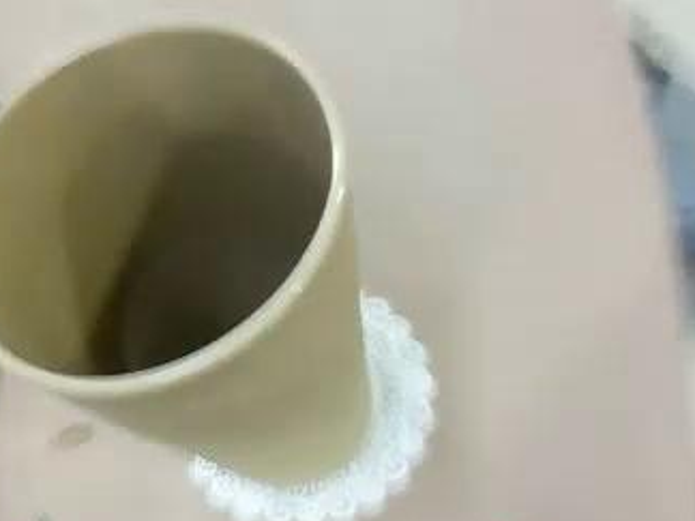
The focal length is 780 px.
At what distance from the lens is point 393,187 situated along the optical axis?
0.327 m

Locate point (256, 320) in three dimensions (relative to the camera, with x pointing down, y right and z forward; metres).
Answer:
(0.010, -0.016, 0.133)

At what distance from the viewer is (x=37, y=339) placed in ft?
0.574

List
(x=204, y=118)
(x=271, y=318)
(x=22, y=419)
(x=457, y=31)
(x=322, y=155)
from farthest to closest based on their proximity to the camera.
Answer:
1. (x=457, y=31)
2. (x=22, y=419)
3. (x=204, y=118)
4. (x=322, y=155)
5. (x=271, y=318)

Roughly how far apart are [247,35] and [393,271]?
0.164 metres

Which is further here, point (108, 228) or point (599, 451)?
point (599, 451)

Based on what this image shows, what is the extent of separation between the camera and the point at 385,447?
0.910 feet

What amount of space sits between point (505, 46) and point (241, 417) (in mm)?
256

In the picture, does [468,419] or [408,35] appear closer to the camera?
[468,419]

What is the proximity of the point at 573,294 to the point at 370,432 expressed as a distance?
3.75 inches

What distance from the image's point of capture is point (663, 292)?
291 millimetres

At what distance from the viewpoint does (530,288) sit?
0.981 feet

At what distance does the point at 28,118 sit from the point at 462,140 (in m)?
0.208

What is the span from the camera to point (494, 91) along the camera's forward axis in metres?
0.345

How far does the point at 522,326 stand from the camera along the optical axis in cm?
29.2

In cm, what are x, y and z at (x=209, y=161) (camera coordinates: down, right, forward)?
(-2.7, -3.6, 20.5)

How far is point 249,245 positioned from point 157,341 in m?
0.046

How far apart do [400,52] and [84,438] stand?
0.224m

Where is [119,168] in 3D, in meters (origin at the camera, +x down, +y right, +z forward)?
(-0.024, -0.058, 0.195)

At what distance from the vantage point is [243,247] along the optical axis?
9.40 inches

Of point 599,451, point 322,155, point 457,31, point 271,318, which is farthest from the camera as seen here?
point 457,31

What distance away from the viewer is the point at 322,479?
271 mm

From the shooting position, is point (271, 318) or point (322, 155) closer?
point (271, 318)
